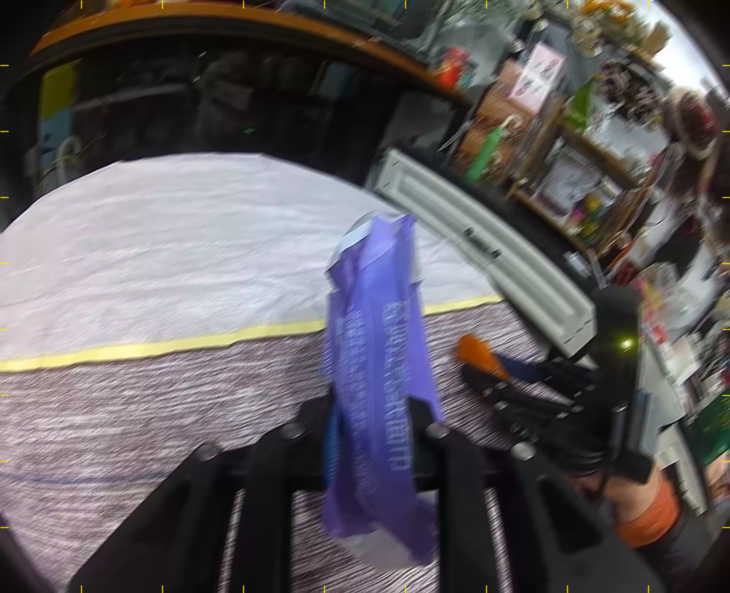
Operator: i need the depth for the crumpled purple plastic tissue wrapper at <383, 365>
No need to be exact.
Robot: Looks like 9 cm.
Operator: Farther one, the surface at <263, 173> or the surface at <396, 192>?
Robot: That's the surface at <396, 192>.
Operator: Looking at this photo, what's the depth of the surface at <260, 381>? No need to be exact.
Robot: The depth is 17 cm.
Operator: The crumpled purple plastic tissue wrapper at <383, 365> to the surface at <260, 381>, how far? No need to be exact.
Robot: ~12 cm
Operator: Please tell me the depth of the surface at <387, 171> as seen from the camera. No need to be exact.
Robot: I'd say 81 cm.
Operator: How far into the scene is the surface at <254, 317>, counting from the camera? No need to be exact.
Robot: I'd say 20 cm.
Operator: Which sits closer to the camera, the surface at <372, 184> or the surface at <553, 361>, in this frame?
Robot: The surface at <553, 361> is the nearer one.
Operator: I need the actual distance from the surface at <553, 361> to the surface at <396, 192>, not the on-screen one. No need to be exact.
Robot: 73 cm or so.
